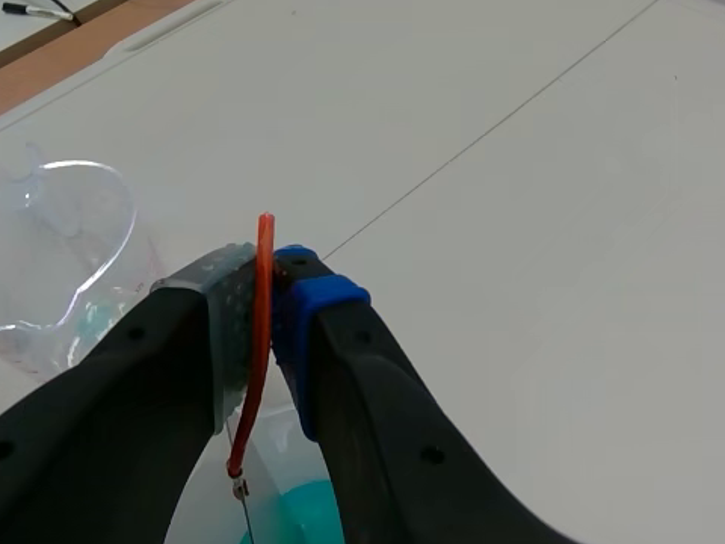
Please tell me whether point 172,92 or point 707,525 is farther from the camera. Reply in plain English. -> For point 172,92 versus point 707,525, the deeper object is point 172,92.
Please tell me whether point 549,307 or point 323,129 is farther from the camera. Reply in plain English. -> For point 549,307 versus point 323,129, the deeper object is point 323,129.
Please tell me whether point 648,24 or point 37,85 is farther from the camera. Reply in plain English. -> For point 648,24 versus point 37,85, the deeper object is point 37,85.
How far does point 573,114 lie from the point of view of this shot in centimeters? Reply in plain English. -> Looking through the camera, point 573,114 is about 38.7 cm away.
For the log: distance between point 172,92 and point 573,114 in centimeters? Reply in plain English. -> A string stretched from point 172,92 to point 573,114 would measure 27.9 cm.
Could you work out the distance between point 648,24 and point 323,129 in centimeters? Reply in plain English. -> The real-world distance between point 648,24 and point 323,129 is approximately 24.7 cm.
